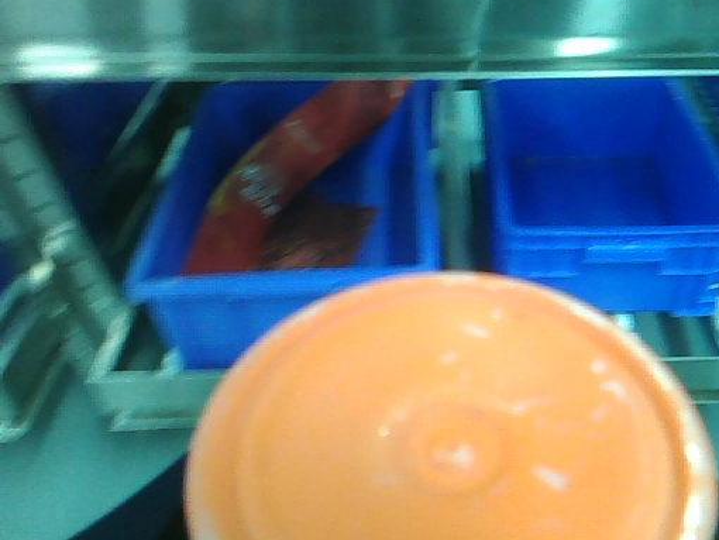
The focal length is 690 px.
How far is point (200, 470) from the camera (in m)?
0.089
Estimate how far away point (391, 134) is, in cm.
114.2
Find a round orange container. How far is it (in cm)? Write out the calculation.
Location: (451, 449)
Endpoints: (189, 451), (712, 451)
Size in the image = 712 − 189 = 523 px
Real size ≈ 6.8 cm
Distance = focal length × real size / size in the image = 690 × 6.8 / 523 = 9.0 cm
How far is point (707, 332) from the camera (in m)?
1.053
